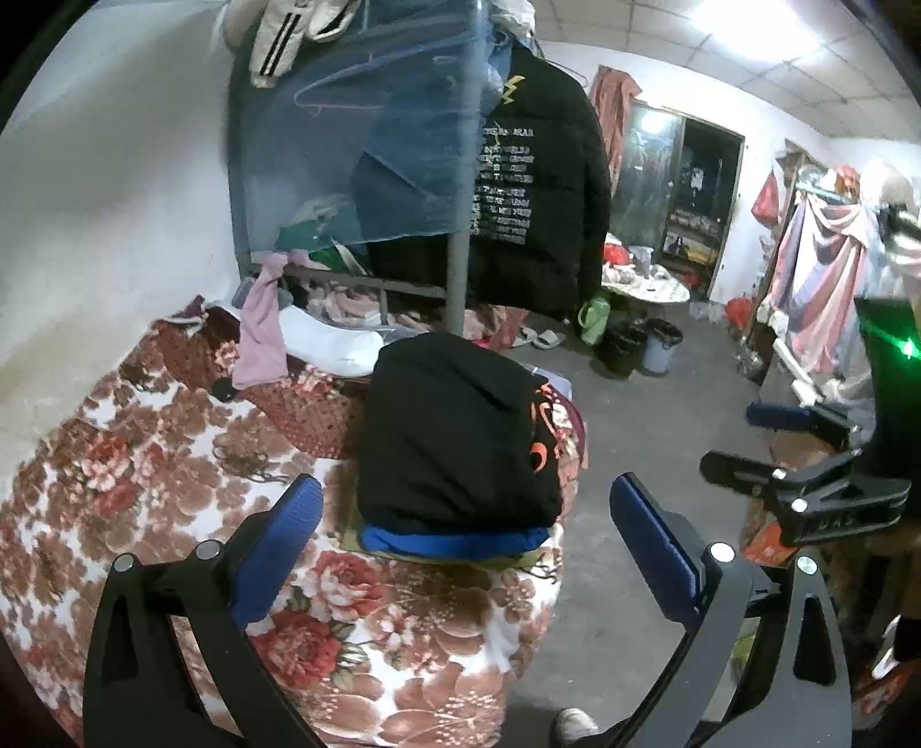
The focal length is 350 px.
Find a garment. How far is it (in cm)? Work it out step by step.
Location: (446, 442)
Opposite edges: (362, 433), (535, 433)
Size in pixels = 535 - 362 = 173 px
Physical size ≈ 24.3 cm
Depth = focal length · physical size / size in pixels = 350 · 24.3 / 173 = 49.2 cm
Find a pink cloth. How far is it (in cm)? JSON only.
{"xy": [263, 359], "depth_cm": 89.3}
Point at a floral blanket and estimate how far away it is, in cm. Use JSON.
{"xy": [385, 653], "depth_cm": 38.5}
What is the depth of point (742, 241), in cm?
268.1
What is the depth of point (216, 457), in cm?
65.1
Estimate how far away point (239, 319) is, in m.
0.933
